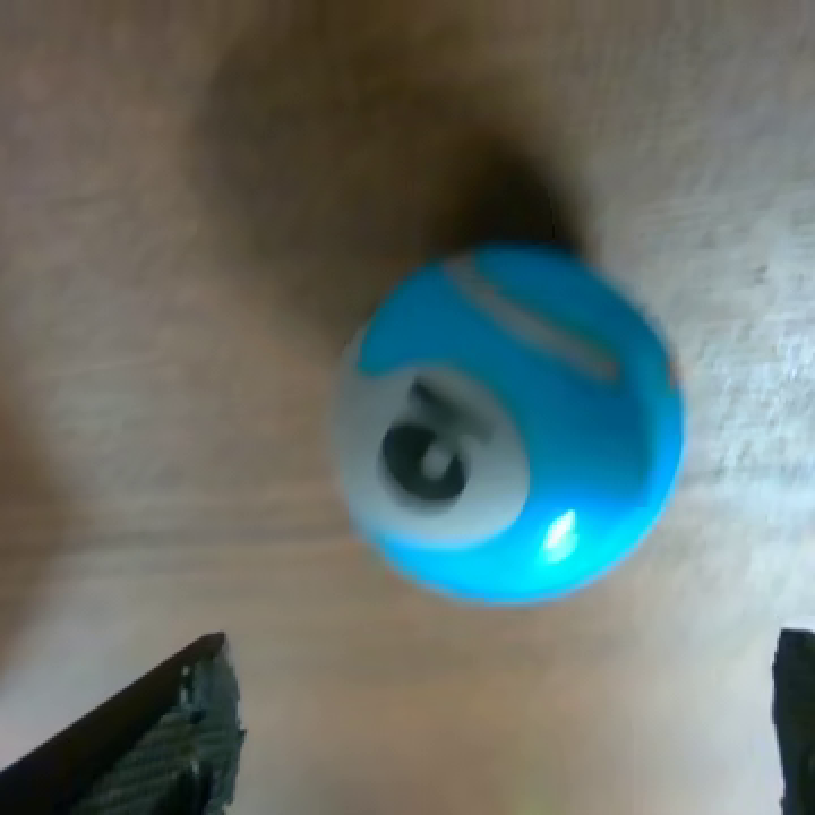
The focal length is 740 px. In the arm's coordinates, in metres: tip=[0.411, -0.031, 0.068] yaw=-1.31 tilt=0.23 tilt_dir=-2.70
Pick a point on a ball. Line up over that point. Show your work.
Ball: pixel (510, 424)
Where the gripper would land: (481, 564)
Offset right in the image ≈ 0.005 m
Offset up in the image ≈ 0.022 m
Image right, in the arm's axes = (cos(yaw), sin(yaw)) = (cos(-1.31), sin(-1.31)) = (0.258, -0.966)
Image up, in the arm's axes = (-sin(yaw), cos(yaw)) = (0.966, 0.258)
Move = offset right · image right + offset up · image up = 0.005 · (0.258, -0.966) + 0.022 · (0.966, 0.258) = (0.023, 0.001) m
Goal = tip + move = (0.411, -0.031) + (0.023, 0.001) = (0.434, -0.030) m
Distance to move = √(0.023² + 0.001²) = 0.023 m
Lined up to begin with (within 0.02 m)? 0.023 ≥ 0.02, so no
